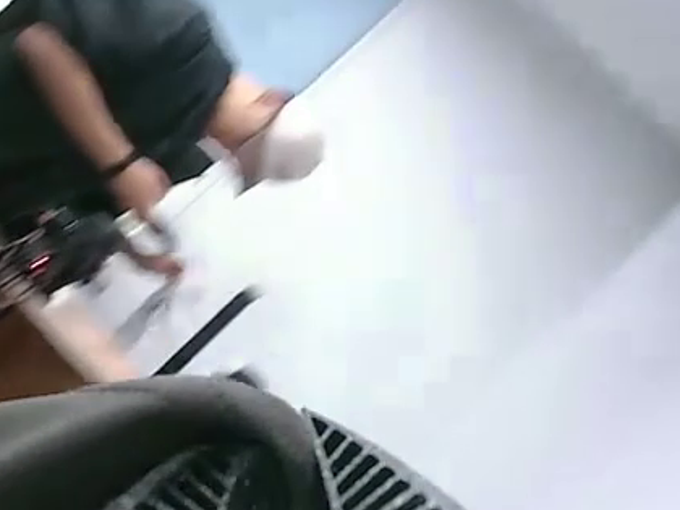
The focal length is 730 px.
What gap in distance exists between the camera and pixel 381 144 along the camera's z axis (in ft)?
7.253

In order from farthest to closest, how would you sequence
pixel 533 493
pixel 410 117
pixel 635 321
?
pixel 410 117
pixel 635 321
pixel 533 493

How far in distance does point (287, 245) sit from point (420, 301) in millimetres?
415

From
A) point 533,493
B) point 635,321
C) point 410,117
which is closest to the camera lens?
point 533,493

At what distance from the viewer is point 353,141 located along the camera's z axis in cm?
220.7

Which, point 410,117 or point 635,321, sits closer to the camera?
point 635,321

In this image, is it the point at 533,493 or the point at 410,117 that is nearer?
the point at 533,493

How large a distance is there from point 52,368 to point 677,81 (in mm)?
1810

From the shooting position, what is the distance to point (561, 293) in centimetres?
214.0

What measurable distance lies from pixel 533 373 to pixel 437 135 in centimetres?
76.1

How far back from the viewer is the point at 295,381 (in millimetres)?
2021

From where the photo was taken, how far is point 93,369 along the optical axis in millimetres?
1147

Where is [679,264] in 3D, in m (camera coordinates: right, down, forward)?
(0.901, 0.027, 1.964)

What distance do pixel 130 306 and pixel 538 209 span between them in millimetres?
1211

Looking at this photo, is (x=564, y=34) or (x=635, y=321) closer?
(x=635, y=321)

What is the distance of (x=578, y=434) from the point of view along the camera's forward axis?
5.658 feet

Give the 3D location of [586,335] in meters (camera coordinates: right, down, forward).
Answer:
(0.657, 0.216, 1.953)

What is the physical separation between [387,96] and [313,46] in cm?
27.0

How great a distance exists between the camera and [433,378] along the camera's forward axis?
205.1cm

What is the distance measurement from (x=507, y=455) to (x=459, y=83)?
1121 mm

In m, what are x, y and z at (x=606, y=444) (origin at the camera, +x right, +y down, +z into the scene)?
(0.603, 0.429, 1.649)

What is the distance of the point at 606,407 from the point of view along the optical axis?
1743 millimetres

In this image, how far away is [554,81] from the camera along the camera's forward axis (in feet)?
7.542
